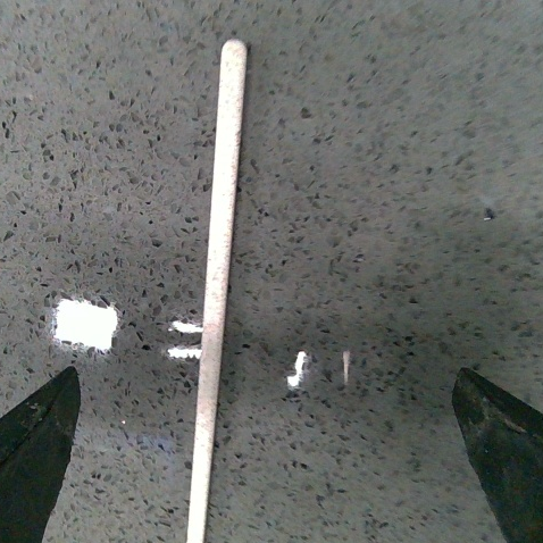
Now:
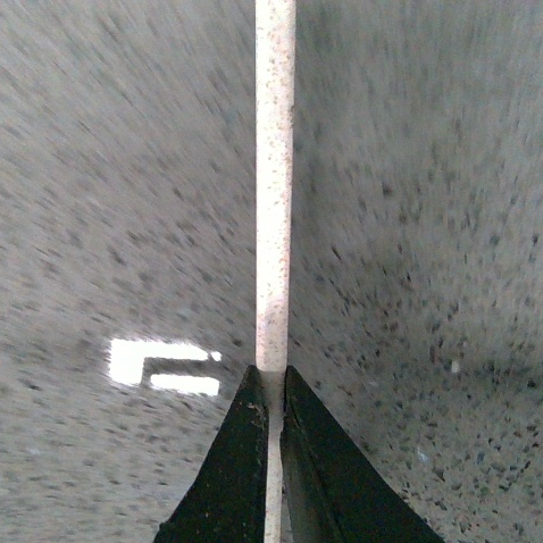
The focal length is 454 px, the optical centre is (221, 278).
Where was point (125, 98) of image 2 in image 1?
out of view
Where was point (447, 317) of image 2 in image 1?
[346, 234]
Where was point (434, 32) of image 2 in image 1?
out of view
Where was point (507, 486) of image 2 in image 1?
[385, 389]
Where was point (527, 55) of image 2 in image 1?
out of view
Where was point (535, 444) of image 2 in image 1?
[411, 352]
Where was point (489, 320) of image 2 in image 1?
[382, 240]
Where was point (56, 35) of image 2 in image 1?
out of view
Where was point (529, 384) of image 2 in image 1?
[411, 299]
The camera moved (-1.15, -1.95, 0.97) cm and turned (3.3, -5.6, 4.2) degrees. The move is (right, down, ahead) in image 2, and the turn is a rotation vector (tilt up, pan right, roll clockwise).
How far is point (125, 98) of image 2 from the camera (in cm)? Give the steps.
In image 1: out of view, so can't triangulate
Depth ≈ 13.3 cm
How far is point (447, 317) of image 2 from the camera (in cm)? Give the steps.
In image 1: (346, 234)
Lens distortion: small
With the camera's turn undone = (346, 234) rotated by (-3.3, 5.6, -4.2) degrees = (392, 248)
Parallax in y = 248 − 317 = -69 px
Pixels from centre = 248 − 278 = -30 px
Depth = (focal length × move down − pixels from centre × move ahead) / parallax = (454 × (-1.95) − (-30) × 0.97) / (-69) = (-885.3 − (-29.1)) / (-69) = -856.2 / (-69) = 12.4 cm
